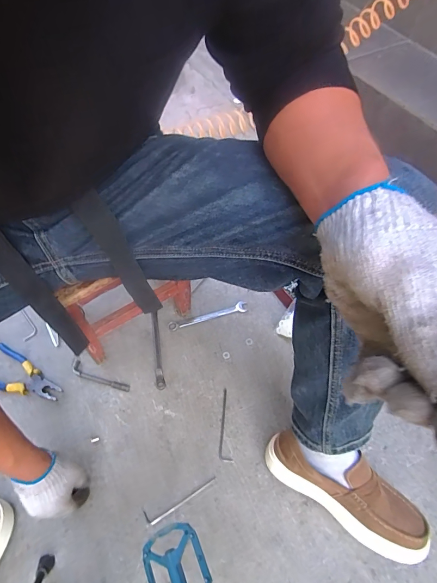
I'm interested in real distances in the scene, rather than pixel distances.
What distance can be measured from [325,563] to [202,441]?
28.6 cm

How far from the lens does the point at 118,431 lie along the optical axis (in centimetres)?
67.1

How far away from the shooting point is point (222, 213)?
15.15 inches

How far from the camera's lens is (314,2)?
0.315m

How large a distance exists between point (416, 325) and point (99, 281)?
46.6cm

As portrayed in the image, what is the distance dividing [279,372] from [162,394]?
0.251 m

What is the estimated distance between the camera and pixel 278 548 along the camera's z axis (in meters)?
0.572

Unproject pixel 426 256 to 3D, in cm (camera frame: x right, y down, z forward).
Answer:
(11.3, -1.8, 19.6)

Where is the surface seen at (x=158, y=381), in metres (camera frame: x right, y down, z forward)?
(-0.127, 0.192, 0.727)

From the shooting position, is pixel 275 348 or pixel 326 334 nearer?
pixel 326 334

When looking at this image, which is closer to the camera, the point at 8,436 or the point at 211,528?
the point at 8,436

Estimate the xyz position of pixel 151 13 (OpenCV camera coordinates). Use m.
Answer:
(-0.043, -0.174, 0.234)

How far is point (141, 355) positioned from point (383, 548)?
0.545 meters

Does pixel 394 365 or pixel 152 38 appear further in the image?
pixel 152 38

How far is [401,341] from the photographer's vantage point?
18.8 centimetres

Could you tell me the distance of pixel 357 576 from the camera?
0.552 m

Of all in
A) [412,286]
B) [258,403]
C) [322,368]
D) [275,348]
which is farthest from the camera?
[275,348]

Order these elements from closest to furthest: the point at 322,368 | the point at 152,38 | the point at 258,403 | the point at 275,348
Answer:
the point at 152,38, the point at 322,368, the point at 258,403, the point at 275,348

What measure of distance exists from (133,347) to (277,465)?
37.9 centimetres

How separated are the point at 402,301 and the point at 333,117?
0.187 meters

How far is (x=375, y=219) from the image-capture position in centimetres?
21.6

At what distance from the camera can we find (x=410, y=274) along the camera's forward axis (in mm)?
191

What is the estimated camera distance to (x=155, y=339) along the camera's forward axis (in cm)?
77.8
